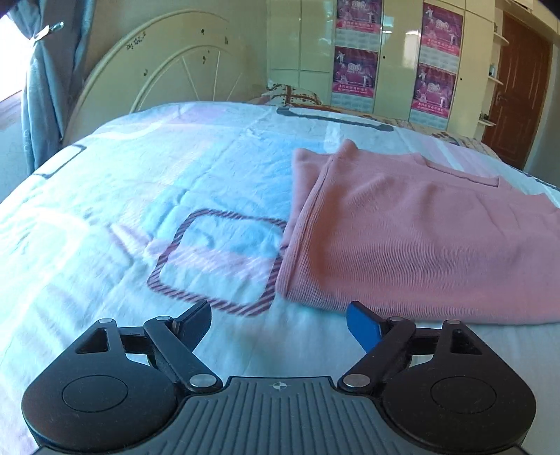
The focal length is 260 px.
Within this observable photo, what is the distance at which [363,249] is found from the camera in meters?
0.201

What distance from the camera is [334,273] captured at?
0.186 meters

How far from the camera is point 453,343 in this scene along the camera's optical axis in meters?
0.076

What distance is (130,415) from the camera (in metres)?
0.043

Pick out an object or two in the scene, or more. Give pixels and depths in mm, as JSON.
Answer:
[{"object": "pink garment", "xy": [420, 238], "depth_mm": 210}]

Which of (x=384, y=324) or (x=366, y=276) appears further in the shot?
(x=366, y=276)

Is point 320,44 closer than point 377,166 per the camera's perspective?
No

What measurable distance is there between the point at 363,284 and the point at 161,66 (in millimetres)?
1105

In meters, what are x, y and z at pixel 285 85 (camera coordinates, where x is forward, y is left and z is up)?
(1.532, -0.019, 1.053)

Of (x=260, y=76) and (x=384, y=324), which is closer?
(x=384, y=324)

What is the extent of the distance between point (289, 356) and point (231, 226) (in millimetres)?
131

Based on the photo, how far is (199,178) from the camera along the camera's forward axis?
0.297m

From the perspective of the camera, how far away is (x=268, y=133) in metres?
0.408

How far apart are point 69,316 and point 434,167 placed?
488mm

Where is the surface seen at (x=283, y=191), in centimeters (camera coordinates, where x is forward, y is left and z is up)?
(28.1, -0.1, 5.6)

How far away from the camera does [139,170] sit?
312 millimetres

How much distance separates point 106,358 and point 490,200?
439 mm

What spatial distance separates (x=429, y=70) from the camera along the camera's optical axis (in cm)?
169.1
